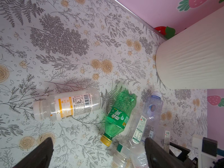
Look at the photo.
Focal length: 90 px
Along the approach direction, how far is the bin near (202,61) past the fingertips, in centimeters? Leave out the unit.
22.5
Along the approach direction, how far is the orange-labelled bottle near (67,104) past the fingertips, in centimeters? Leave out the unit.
11.2
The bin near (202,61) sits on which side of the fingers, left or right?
right
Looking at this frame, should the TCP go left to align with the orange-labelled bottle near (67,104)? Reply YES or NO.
YES.
